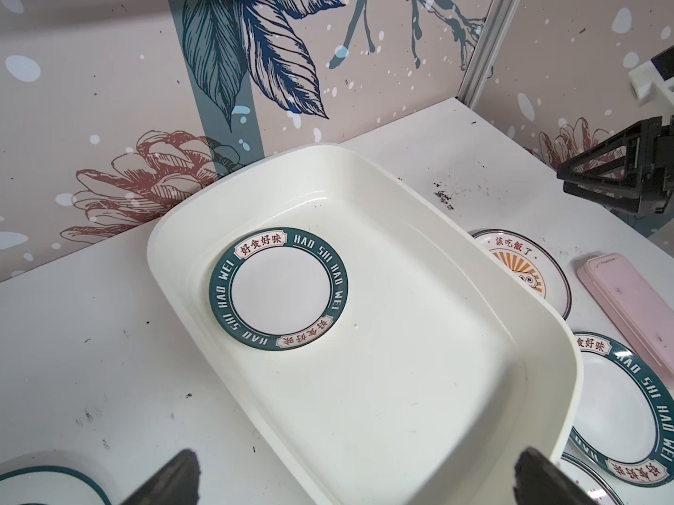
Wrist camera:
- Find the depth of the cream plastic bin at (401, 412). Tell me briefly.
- Roughly 384 millimetres.
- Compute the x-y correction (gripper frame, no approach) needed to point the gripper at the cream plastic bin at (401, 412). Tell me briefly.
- It's 57 millimetres to the right and 217 millimetres down.
